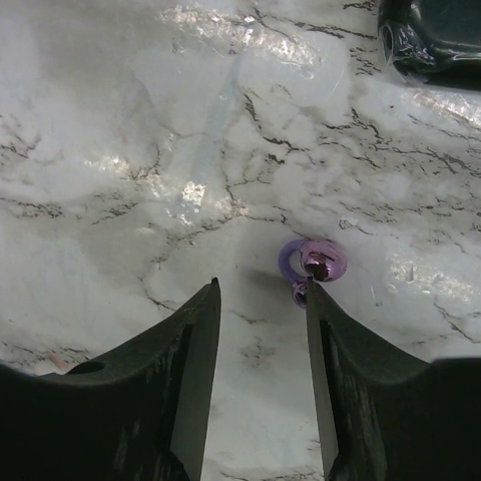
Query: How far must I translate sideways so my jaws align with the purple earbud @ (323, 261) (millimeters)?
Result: right by 24mm
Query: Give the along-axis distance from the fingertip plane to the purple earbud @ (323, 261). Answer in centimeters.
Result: roughly 1.4cm
